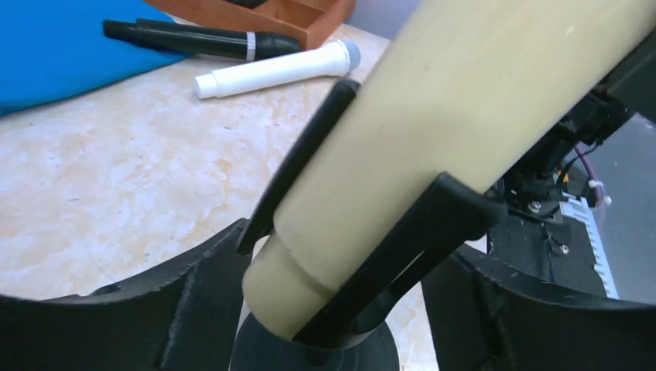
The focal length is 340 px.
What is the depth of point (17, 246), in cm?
24.2
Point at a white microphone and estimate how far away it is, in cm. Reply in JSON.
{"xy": [333, 59], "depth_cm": 45.4}
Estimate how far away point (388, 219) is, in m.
0.077
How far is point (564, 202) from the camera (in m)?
0.379
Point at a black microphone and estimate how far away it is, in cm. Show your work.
Location: (151, 34)
Edge pixels: (103, 30), (300, 50)
Size in pixels = sqrt((300 - 103)**2 + (50 - 30)**2) = 198 px
Physical size ~ 23.7 cm
Depth = focal length * physical size / size in pixels = 340 * 23.7 / 198 = 40.7 cm
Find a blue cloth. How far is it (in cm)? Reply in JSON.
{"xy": [62, 61], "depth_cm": 35.3}
